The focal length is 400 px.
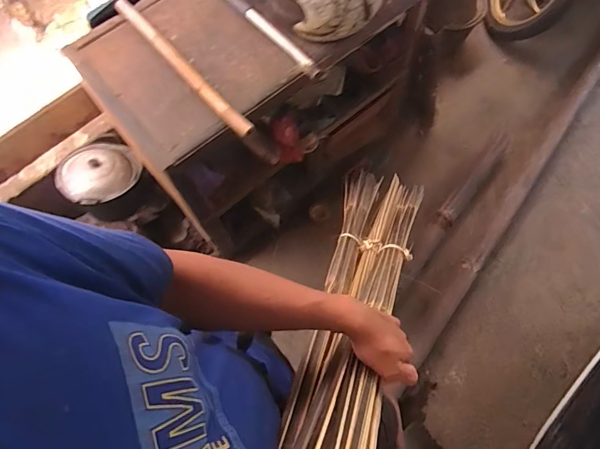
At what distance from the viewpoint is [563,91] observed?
1827mm

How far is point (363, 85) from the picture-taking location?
4.418 ft

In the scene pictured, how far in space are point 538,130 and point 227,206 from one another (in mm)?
1370

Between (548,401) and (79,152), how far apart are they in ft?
6.20

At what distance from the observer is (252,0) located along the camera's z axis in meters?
1.18

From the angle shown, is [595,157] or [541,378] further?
[595,157]

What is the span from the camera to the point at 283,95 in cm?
106.1

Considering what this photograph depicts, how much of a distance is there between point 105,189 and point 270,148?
0.58 metres

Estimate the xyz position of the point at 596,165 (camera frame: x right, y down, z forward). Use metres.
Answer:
(1.272, -0.252, 1.735)

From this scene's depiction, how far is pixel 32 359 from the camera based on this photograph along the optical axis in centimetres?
22.1

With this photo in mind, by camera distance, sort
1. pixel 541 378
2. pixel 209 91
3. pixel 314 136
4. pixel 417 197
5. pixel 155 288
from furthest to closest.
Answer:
pixel 541 378 → pixel 314 136 → pixel 417 197 → pixel 209 91 → pixel 155 288

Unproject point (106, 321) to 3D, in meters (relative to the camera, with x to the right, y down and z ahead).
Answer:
(-0.128, 0.064, 0.268)

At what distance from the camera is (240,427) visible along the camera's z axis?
0.36 meters

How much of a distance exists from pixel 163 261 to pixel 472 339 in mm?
1376

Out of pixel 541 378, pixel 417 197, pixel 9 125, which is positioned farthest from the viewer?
pixel 9 125

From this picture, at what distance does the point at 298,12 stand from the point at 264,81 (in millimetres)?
194

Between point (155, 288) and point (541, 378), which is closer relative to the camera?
point (155, 288)

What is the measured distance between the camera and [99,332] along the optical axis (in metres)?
0.26

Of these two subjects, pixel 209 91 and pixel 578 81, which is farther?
pixel 578 81

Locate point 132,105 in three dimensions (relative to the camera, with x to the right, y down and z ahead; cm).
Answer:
(-44.3, -31.6, 106.8)

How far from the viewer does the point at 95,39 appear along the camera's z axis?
3.799 feet

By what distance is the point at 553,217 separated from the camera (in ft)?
5.32

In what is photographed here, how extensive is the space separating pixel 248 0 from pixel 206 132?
1.566 feet
